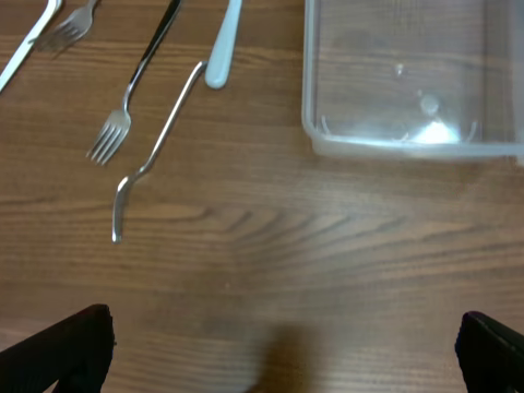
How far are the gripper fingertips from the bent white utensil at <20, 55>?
40.9 cm.
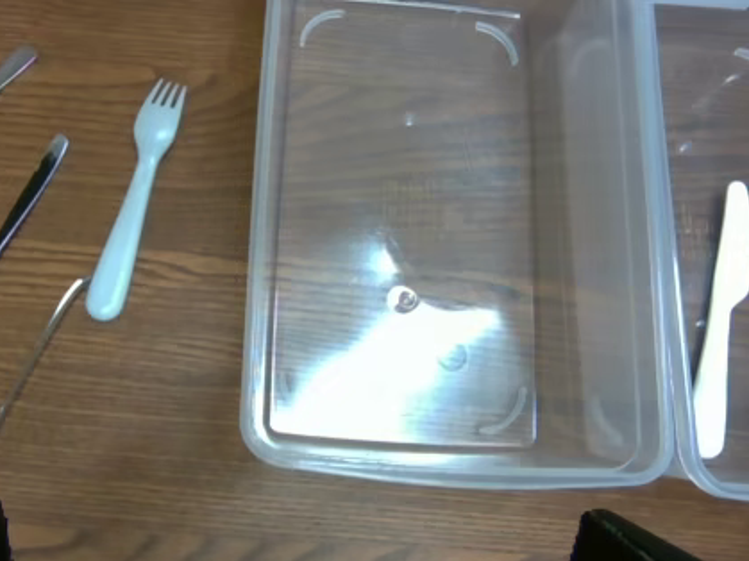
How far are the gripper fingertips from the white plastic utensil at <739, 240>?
40.4 cm.
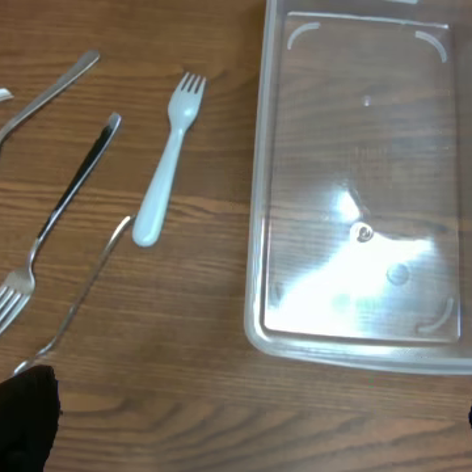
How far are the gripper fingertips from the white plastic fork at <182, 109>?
31.5 cm.
